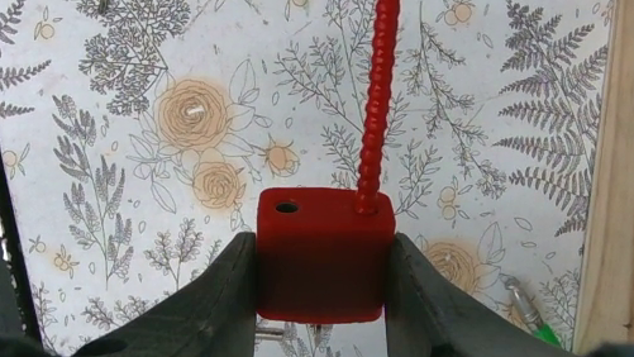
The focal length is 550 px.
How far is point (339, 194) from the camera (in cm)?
13.9
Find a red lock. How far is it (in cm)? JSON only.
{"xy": [323, 244], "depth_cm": 12.9}
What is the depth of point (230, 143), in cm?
30.9
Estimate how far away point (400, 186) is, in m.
0.318
